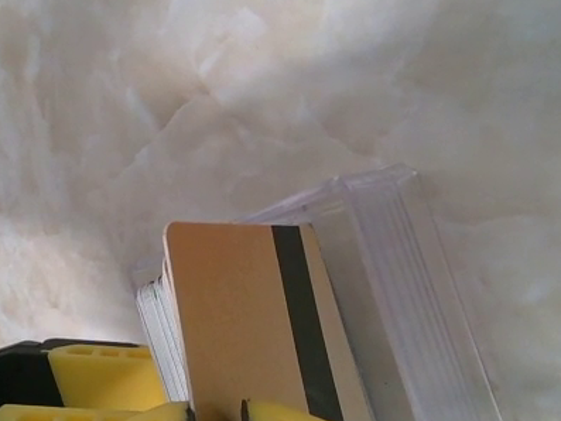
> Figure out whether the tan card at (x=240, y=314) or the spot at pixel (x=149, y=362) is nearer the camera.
The tan card at (x=240, y=314).
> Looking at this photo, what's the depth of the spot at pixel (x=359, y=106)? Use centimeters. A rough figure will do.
16 cm.
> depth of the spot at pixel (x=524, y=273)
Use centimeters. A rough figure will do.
14 cm.
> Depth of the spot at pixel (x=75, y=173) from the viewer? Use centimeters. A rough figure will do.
26 cm.
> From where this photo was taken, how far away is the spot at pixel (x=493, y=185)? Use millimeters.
141 mm.
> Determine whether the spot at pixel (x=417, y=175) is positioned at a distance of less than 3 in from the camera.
No.
